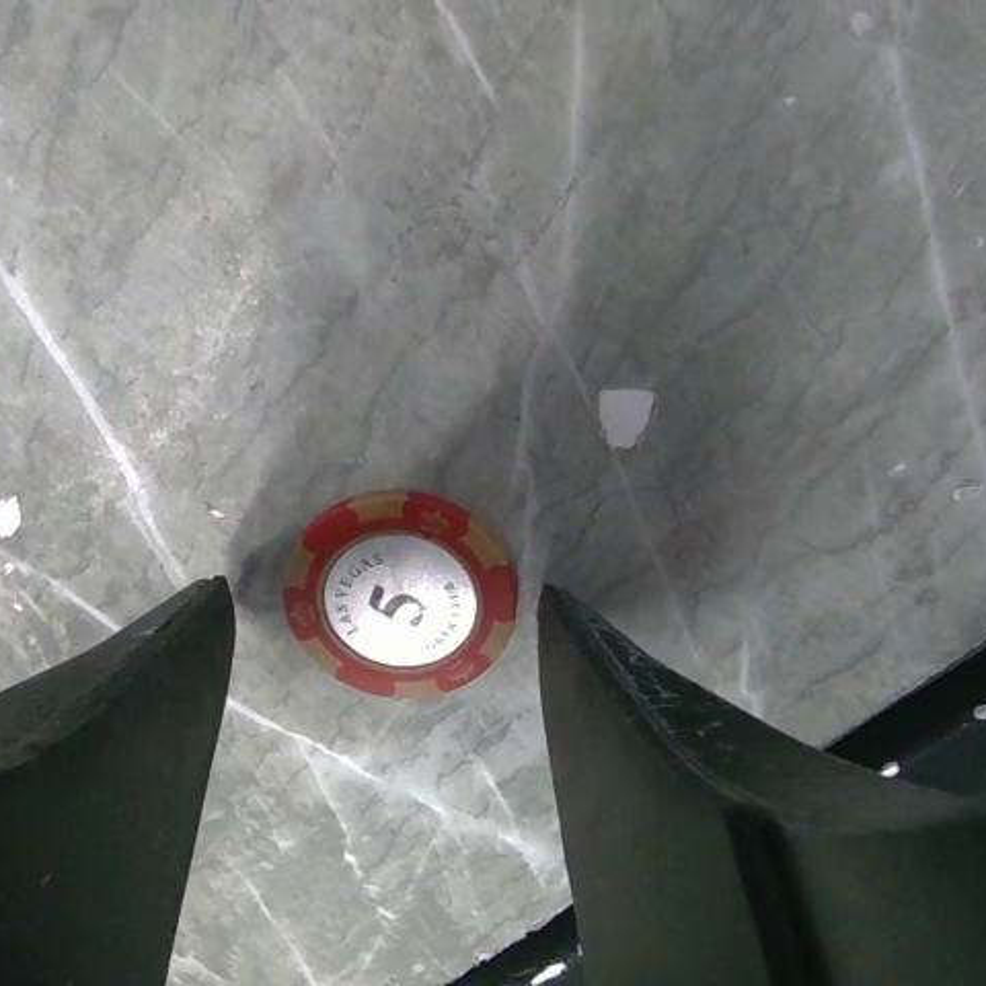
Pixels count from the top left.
How wide must the gripper open to fit around the red poker chip at 399,594? Use cm. Number only.
Answer:
4.0
